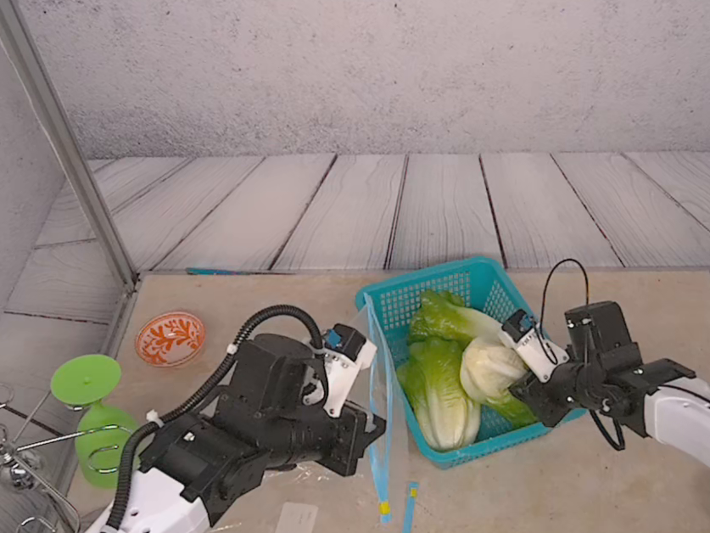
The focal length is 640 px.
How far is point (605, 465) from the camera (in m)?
0.972
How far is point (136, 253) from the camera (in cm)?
123.9
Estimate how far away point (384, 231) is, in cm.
120.1
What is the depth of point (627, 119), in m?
1.034
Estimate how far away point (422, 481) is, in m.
0.957
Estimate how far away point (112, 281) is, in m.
1.247
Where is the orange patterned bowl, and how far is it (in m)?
(167, 339), 1.100 m
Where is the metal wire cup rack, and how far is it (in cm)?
(10, 450), 64.7 cm
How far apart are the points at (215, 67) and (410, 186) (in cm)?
37.2
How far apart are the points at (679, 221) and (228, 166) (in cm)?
82.4
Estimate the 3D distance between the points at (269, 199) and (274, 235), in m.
0.085
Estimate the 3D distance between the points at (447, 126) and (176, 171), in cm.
47.0
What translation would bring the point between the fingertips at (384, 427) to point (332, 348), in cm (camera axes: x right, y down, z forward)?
-5.2, -9.5, -8.3
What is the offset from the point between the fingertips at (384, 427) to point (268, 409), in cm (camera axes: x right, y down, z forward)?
-10.2, -4.4, -16.8
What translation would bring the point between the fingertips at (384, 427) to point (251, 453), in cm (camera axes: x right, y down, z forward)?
-11.0, -1.1, -19.8
